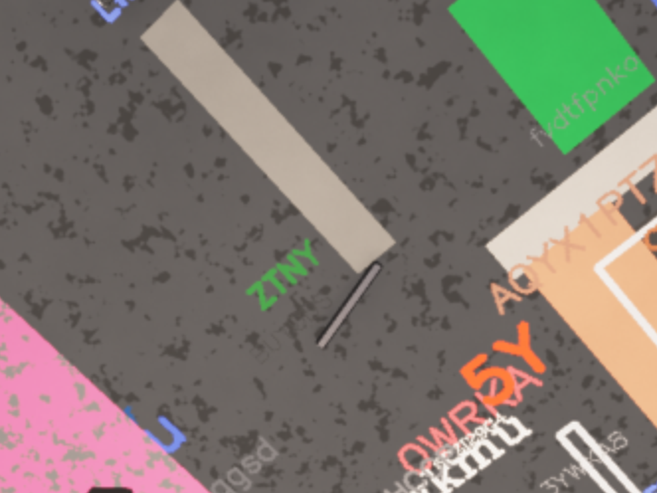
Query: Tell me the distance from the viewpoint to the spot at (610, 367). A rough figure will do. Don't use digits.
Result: ten inches
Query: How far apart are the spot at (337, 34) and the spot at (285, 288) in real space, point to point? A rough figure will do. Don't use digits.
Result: three inches
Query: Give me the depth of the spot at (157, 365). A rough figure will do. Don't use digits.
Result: ten inches
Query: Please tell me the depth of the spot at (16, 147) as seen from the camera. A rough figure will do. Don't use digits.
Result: ten inches
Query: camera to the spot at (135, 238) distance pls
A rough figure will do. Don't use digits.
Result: ten inches
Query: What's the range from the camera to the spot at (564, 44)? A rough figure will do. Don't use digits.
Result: nine inches
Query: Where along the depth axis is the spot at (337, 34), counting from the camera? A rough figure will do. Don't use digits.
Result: nine inches
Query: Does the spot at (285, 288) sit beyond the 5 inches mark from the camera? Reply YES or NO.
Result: YES
